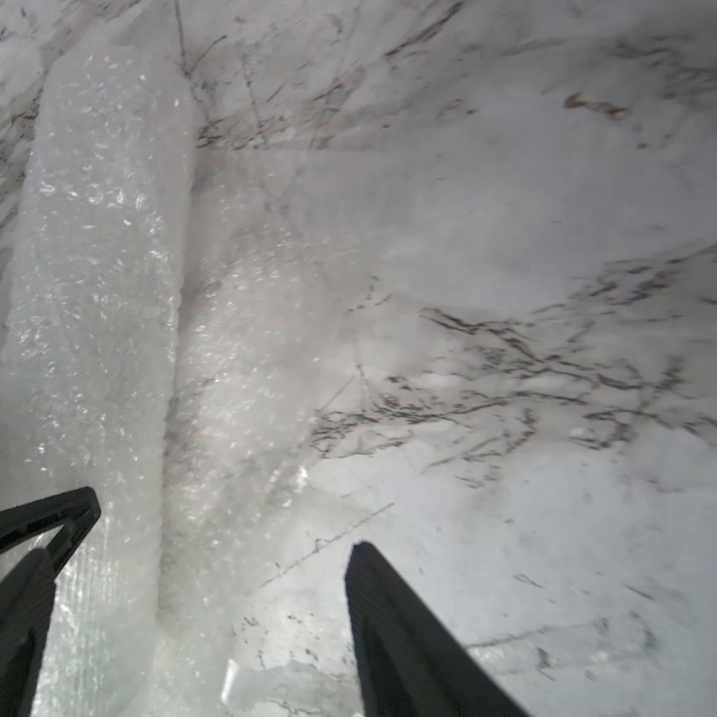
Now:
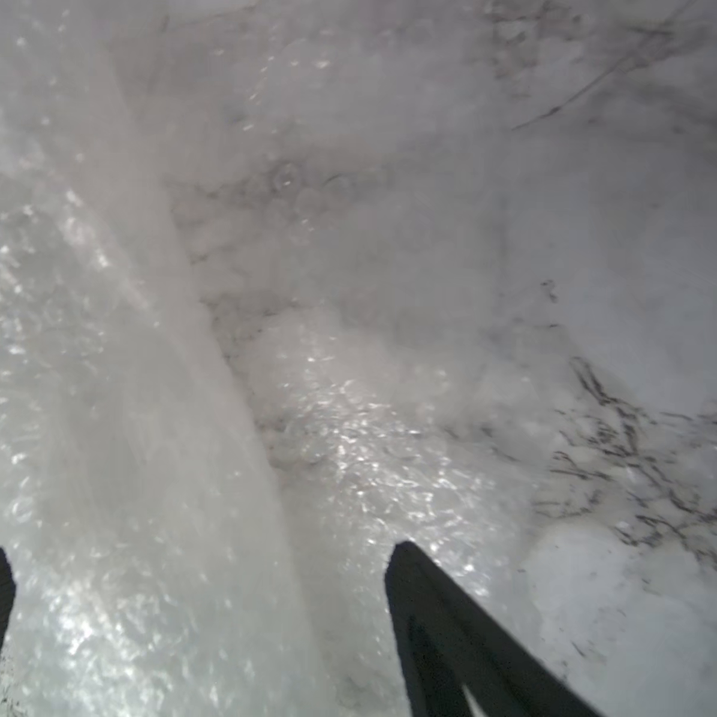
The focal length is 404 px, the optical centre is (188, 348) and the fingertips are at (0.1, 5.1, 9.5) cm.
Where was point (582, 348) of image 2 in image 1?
[424, 300]
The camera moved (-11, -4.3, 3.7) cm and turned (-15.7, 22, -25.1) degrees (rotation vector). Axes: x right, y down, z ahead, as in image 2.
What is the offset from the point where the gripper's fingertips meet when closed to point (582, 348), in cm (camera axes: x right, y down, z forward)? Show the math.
In image 1: (424, 300)
Lens distortion: small
Without the rotation = (424, 300) rotated by (15.7, -22, 25.1) degrees = (276, 264)
Disparity in x = 276 - 582 = -306 px
Pixels from centre = 276 - 188 = 88 px
Depth = (focal length * move right - pixels from centre * move ahead) / disparity = (404 * (-11) - 88 * 3.7) / (-306) = (-4444 - 325.6) / (-306) = -4769.6 / (-306) = 15.6 cm
Right of the camera = (x - centre x) * depth / focal length = (582 - 188) * 15.6 / 404 = 15.2 cm
Down from the camera = (y - centre y) * depth / focal length = (348 - 348) * 15.6 / 404 = 0.0 cm
From the fingertips = (right, down, depth) - fingertips = (15.2, 0.0, 15.6) - (0.1, 5.1, 9.5) = (15.1, -5.1, 6.1) cm
Between the fingers? no
